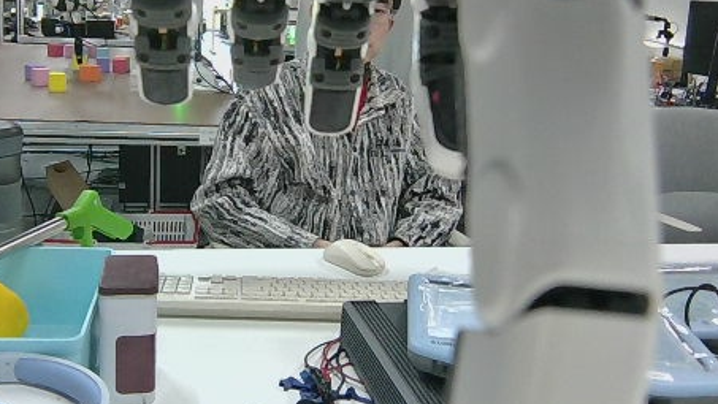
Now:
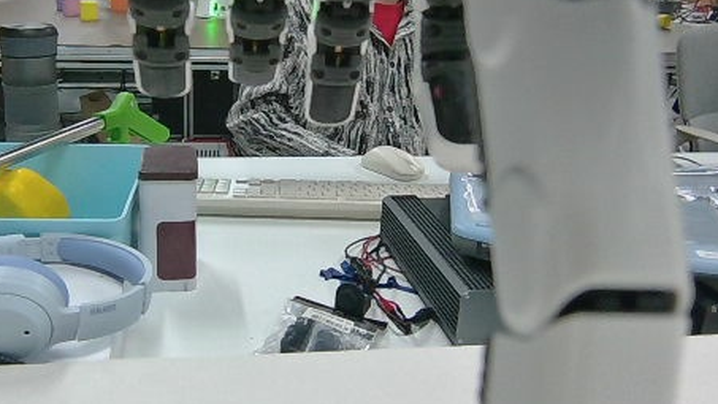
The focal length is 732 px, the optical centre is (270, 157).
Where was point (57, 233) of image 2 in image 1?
[15, 353]
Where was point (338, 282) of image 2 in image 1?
[297, 394]
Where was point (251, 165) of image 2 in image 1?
[213, 259]
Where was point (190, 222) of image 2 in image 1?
[150, 335]
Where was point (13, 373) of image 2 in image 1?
out of view
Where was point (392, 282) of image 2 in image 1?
[351, 393]
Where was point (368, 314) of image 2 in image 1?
out of view
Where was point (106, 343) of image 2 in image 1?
out of view
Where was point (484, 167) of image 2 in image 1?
on the gripper
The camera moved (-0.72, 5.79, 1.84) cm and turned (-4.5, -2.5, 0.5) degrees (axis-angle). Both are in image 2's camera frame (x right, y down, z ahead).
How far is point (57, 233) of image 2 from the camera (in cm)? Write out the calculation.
Same point in image 1: (15, 353)
Lens distortion: small
With the camera's turn undone = (15, 353) rotated by (4.5, 2.5, -0.5) degrees = (56, 292)
Parallax in y = 292 − 233 = 59 px
Pixels from centre = 292 − 157 = 135 px
Depth = (focal length × move down − pixels from centre × move ahead) / parallax = (732 × 5.79 − 135 × 1.84) / 59 = (4238.28 − 248.4) / 59 = 3989.88 / 59 = 67.6 cm
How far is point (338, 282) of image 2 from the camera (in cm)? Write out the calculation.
Same point in image 1: (297, 394)
Lens distortion: small
With the camera's turn undone = (297, 394) rotated by (4.5, 2.5, -0.5) degrees = (330, 332)
Parallax in y = 332 − 282 = 50 px
Pixels from centre = 332 − 157 = 175 px
Depth = (focal length × move down − pixels from centre × move ahead) / parallax = (732 × 5.79 − 175 × 1.84) / 50 = (4238.28 − 322) / 50 = 3916.28 / 50 = 78.3 cm
